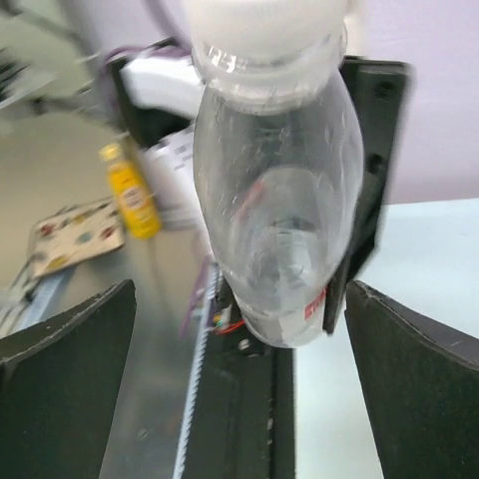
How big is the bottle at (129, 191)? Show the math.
Actual size: about 21.6 cm
Opposite edges: (110, 145), (148, 236)
Size in the image = sqrt((148 - 110)^2 + (236 - 145)^2) = 99 px
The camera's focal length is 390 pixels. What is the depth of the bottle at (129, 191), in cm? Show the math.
Depth = focal length * actual size / size in the image = 390 * 21.6 / 99 = 85.1 cm
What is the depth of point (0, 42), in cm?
77.1
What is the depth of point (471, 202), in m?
0.806
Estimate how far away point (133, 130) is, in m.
0.539
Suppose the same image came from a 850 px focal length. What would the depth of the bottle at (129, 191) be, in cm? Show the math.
Depth = focal length * actual size / size in the image = 850 * 21.6 / 99 = 185.5 cm
